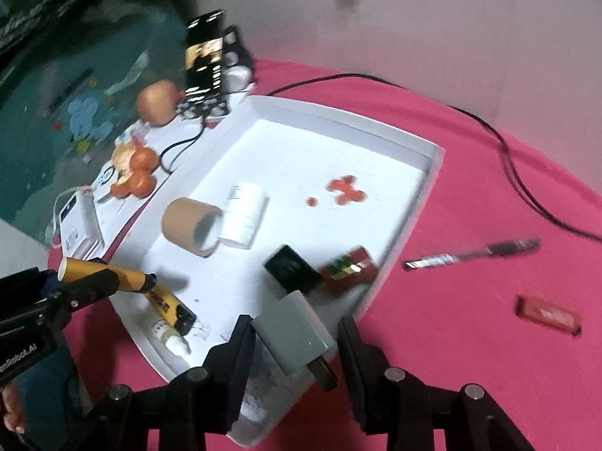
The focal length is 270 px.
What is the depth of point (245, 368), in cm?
9.4
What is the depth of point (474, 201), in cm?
22.6
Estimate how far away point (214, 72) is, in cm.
32.7
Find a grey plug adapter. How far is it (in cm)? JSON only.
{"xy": [293, 332], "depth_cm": 10.5}
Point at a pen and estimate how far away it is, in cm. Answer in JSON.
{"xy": [470, 256], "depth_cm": 20.5}
